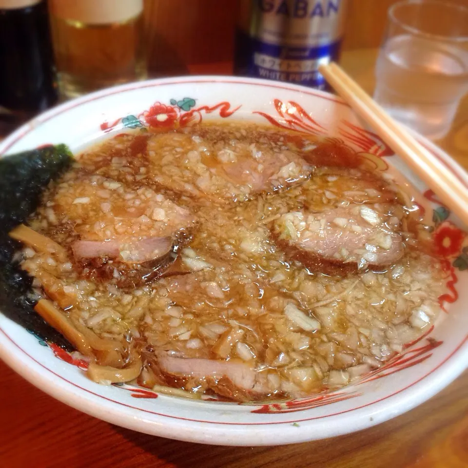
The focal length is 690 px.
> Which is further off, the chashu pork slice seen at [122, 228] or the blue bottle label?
It's the blue bottle label.
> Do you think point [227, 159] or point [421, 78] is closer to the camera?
Point [227, 159] sits closer.
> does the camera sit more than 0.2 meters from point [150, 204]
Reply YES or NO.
YES
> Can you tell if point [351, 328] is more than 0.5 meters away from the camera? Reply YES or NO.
NO
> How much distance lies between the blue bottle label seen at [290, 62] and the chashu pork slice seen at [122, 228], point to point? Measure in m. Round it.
Around 0.17 meters, point to point.
